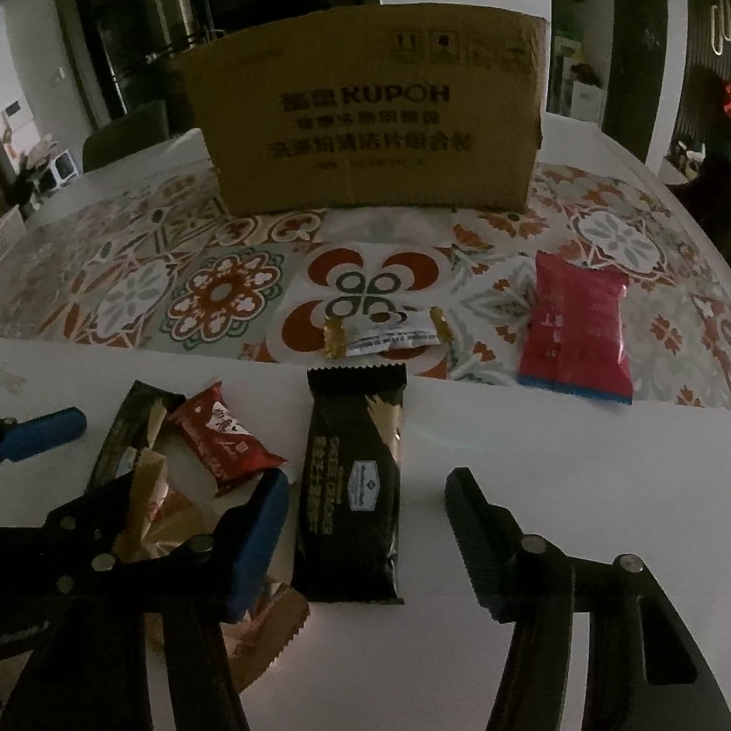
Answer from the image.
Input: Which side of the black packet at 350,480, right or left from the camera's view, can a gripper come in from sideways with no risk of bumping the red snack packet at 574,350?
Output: left
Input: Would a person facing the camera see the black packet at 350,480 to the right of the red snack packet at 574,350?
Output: yes
